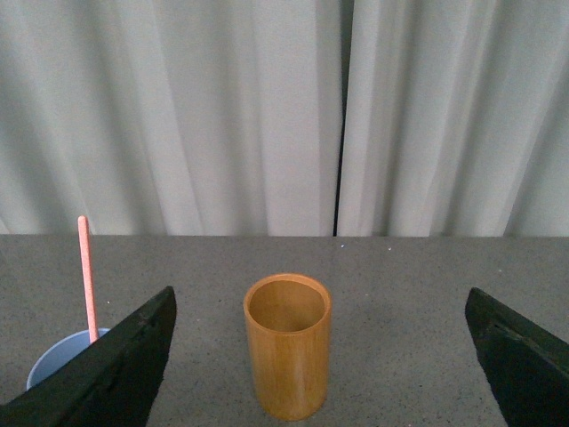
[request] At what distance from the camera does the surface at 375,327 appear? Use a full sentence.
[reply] The surface at 375,327 sits 46.1 cm from the camera.
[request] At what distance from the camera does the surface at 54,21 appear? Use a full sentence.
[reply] The surface at 54,21 sits 48.5 cm from the camera.
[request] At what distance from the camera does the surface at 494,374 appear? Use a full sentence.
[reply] The surface at 494,374 sits 8.7 cm from the camera.
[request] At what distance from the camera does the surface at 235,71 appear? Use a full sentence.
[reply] The surface at 235,71 sits 54.1 cm from the camera.
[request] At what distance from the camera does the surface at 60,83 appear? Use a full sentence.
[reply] The surface at 60,83 sits 52.7 cm from the camera.
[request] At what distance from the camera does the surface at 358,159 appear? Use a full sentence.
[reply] The surface at 358,159 sits 57.2 cm from the camera.
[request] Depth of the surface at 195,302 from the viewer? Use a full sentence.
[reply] In this image, the depth of the surface at 195,302 is roughly 51.0 cm.
